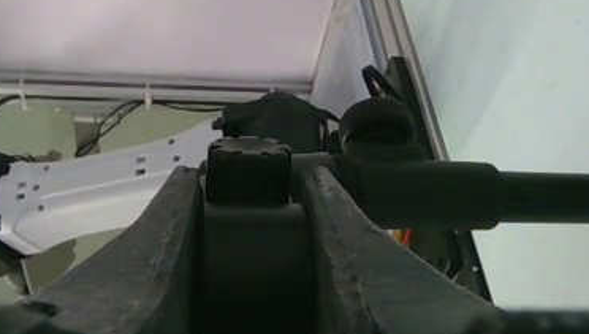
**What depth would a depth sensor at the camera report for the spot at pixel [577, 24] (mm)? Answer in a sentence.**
Seen from the camera, the spot at pixel [577, 24] lies at a depth of 345 mm.

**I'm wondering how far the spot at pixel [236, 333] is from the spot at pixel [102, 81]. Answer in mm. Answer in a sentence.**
Going straight from the spot at pixel [102, 81] to the spot at pixel [236, 333] covers 802 mm.

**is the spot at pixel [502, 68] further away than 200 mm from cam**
yes

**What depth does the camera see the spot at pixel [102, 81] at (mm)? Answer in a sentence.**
The z-distance from the camera to the spot at pixel [102, 81] is 863 mm.

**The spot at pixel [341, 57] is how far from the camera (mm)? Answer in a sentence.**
The camera sees the spot at pixel [341, 57] at a depth of 774 mm.

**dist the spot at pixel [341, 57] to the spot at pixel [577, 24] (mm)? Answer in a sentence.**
From the spot at pixel [341, 57] to the spot at pixel [577, 24] it is 442 mm.

